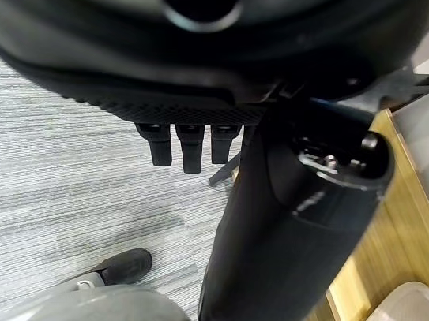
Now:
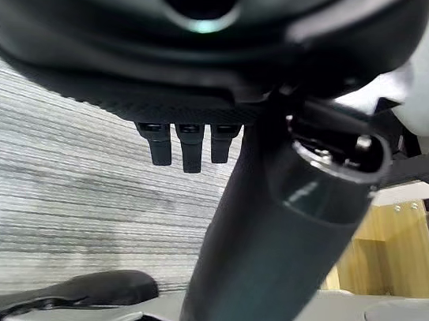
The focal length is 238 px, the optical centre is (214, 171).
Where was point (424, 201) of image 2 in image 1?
hidden
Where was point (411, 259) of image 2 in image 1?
hidden
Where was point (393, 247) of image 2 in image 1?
hidden
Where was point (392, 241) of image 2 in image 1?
hidden
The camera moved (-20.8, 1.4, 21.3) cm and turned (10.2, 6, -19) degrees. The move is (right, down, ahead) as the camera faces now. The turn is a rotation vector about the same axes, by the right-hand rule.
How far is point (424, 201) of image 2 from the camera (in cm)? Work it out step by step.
Same point in image 1: hidden, so can't triangulate
Depth by eye ~ 46.4 cm
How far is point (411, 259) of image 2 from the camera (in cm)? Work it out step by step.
Same point in image 1: hidden, so can't triangulate
Depth by eye ~ 45.0 cm
